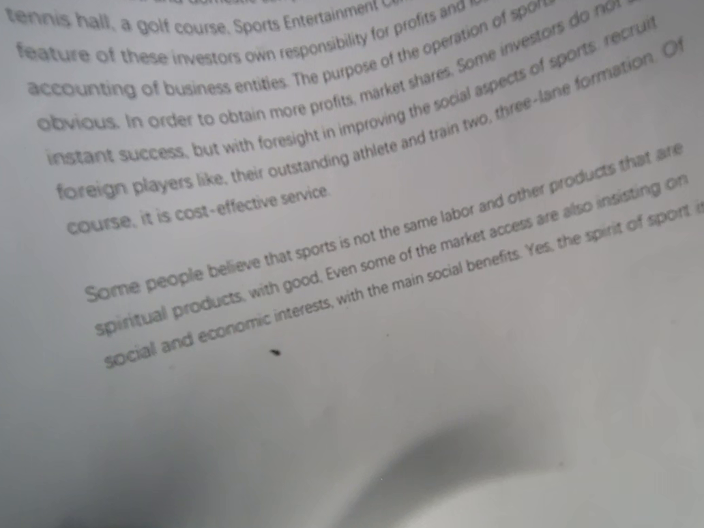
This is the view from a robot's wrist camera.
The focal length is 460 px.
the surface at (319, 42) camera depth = 12.7 centimetres
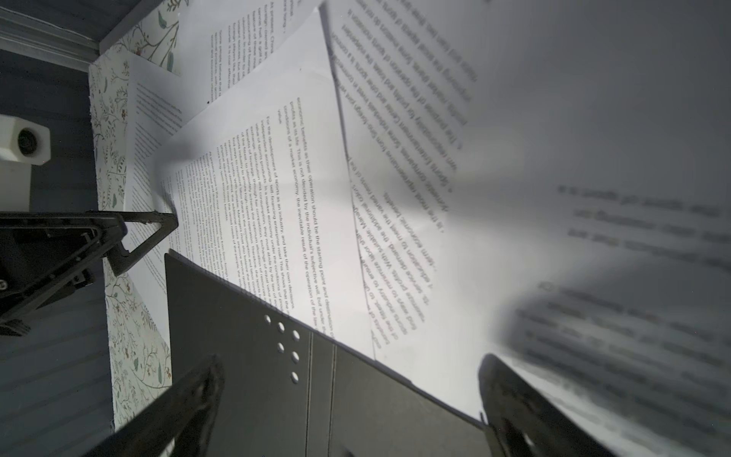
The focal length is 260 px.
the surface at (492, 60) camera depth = 9.6 centimetres
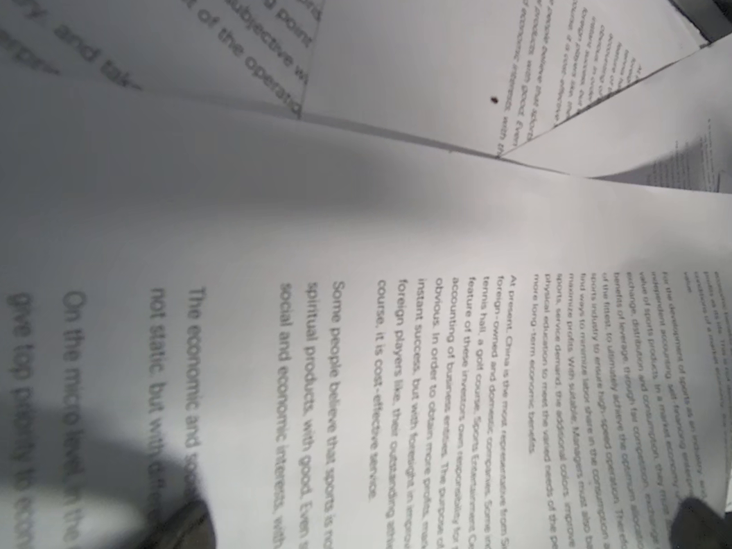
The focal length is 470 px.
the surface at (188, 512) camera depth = 9.7 centimetres
